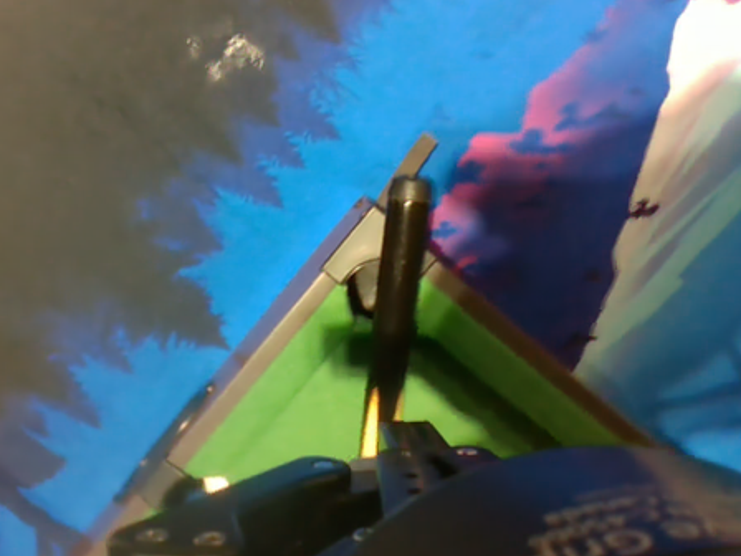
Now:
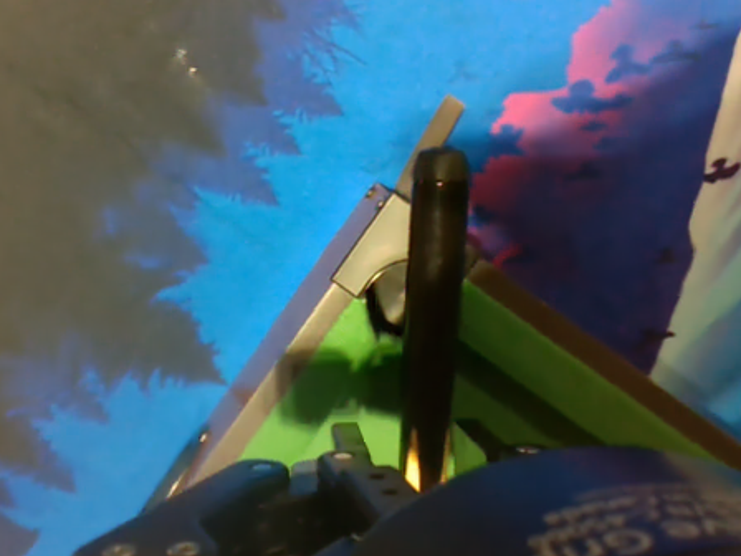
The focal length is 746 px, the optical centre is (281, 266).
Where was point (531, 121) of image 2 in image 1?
[491, 158]
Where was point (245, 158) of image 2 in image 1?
[258, 167]
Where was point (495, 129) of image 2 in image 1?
[461, 163]
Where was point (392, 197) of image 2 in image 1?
[373, 209]
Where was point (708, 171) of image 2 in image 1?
[632, 209]
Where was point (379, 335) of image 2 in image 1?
[356, 316]
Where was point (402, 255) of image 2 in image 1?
[377, 255]
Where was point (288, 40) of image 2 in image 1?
[301, 76]
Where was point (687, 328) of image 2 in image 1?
[607, 334]
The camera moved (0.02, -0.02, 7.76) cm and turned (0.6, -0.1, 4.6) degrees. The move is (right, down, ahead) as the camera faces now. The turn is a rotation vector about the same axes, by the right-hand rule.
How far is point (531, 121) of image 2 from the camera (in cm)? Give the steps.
In image 1: (491, 158)
Lens distortion: small
Without the rotation = (491, 158) rotated by (-0.6, 0.1, -4.6) degrees = (483, 149)
Parallax in x = 483 − 531 = -48 px
Pixels from centre = 483 − 281 = 202 px
Depth = (focal length × move right − pixels from centre × move ahead) ÷ parallax = (746 × 0.02 − 202 × 7.76) ÷ (-48) = (14.92 − 1567.52) ÷ (-48) = -1552.6 ÷ (-48) = 32.3 cm
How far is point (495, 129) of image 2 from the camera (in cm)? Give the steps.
In image 1: (461, 163)
Lens distortion: small
Without the rotation = (461, 163) rotated by (-0.6, 0.1, -4.6) degrees = (454, 157)
Parallax in x = 454 − 495 = -41 px
Pixels from centre = 454 − 281 = 173 px
Depth = (focal length × move right − pixels from centre × move ahead) ÷ parallax = (746 × 0.02 − 173 × 7.76) ÷ (-41) = (14.92 − 1342.48) ÷ (-41) = -1327.56 ÷ (-41) = 32.4 cm
